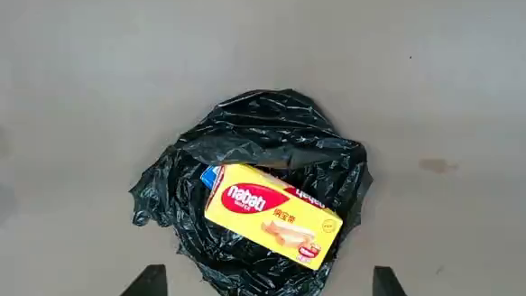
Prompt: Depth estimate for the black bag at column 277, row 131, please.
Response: 22.4 inches

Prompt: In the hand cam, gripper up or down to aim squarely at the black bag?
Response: Up

